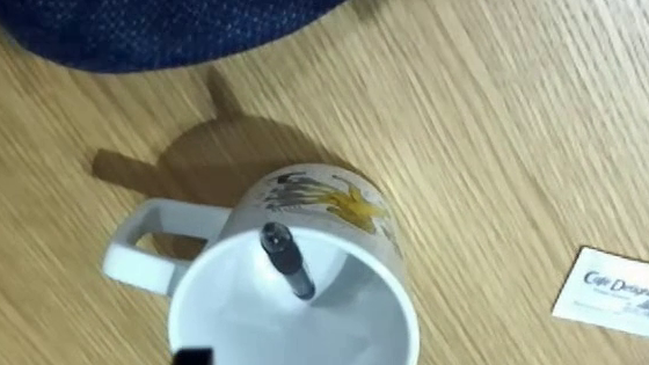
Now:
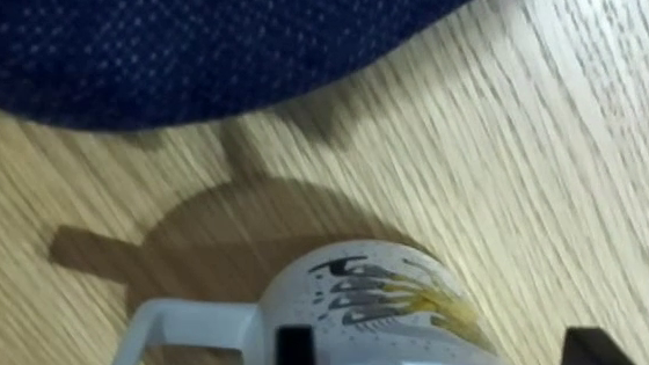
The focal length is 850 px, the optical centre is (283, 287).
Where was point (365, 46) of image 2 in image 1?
[287, 17]
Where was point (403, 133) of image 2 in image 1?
[338, 83]
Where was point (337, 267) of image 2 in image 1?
[283, 178]
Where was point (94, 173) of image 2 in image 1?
[122, 110]
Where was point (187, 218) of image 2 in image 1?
[187, 145]
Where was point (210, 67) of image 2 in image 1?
[171, 29]
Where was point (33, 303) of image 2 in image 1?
[81, 206]
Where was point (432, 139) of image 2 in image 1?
[361, 88]
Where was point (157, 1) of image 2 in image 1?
out of view
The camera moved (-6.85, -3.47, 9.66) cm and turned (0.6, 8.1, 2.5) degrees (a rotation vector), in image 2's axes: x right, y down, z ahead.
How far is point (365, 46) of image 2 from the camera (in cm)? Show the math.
Match in image 1: (287, 17)
Lens distortion: small
Corrected for the turn = (287, 17) rotated by (-0.6, -8.1, -2.5) degrees = (155, 27)
Shift in x = 155 − 365 = -210 px
Pixels from centre = 155 − 283 = -128 px
Depth = (focal length × move right − pixels from centre × move ahead) / shift = (850 × (-6.85) − (-128) × 9.66) / (-210) = (-5822.5 − (-1236.48)) / (-210) = -4586.02 / (-210) = 21.8 cm
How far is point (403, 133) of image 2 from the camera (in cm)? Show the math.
Match in image 1: (338, 83)
Lens distortion: small
Corrected for the turn = (338, 83) rotated by (-0.6, -8.1, -2.5) degrees = (209, 93)
Shift in x = 209 − 403 = -194 px
Pixels from centre = 209 − 283 = -74 px
Depth = (focal length × move right − pixels from centre × move ahead) / shift = (850 × (-6.85) − (-74) × 9.66) / (-194) = (-5822.5 − (-714.84)) / (-194) = -5107.66 / (-194) = 26.3 cm
